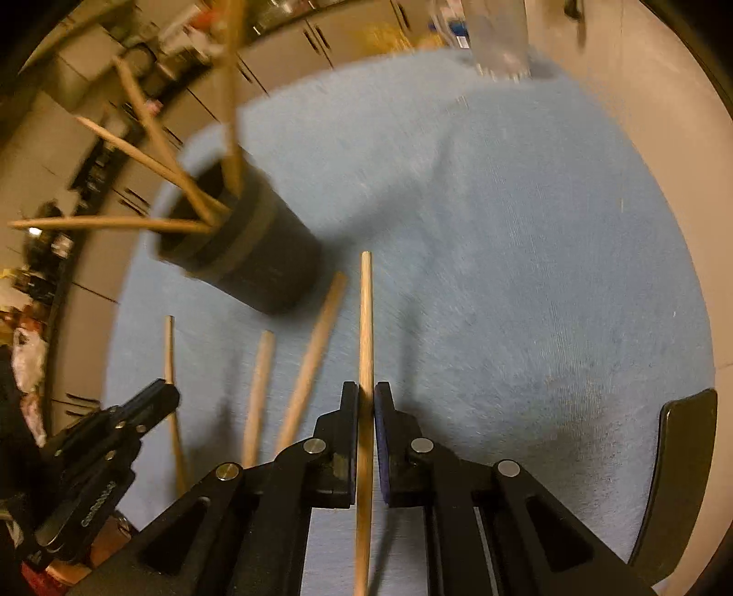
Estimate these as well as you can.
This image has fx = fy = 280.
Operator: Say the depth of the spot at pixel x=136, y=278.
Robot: It's about 13.0 inches away.
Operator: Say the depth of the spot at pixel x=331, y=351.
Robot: It's about 7.5 inches away.
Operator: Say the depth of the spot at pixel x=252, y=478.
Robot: It's about 2.6 inches away.
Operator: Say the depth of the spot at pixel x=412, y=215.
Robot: It's about 7.9 inches away.
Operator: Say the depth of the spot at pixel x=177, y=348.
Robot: It's about 9.7 inches away.
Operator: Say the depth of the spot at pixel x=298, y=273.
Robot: It's about 7.3 inches away.
